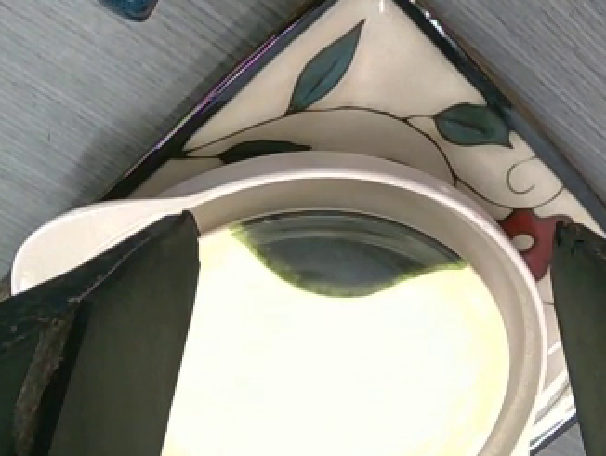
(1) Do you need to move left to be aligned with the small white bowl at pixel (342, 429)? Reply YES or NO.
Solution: YES
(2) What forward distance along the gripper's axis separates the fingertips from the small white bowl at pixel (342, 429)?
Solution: ~15 mm
